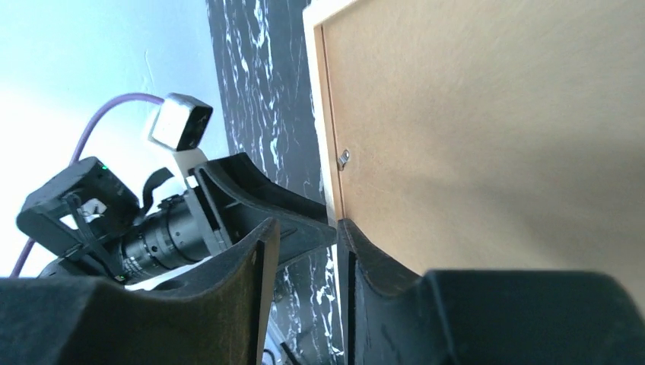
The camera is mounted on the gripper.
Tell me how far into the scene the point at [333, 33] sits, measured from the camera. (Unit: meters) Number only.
0.246
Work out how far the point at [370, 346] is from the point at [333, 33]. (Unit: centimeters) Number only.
23.0
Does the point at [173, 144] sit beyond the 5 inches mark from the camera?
Yep.
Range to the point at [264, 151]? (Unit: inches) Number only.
18.6
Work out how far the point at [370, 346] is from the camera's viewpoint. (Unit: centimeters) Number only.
7.2
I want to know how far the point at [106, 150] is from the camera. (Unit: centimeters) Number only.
58.5
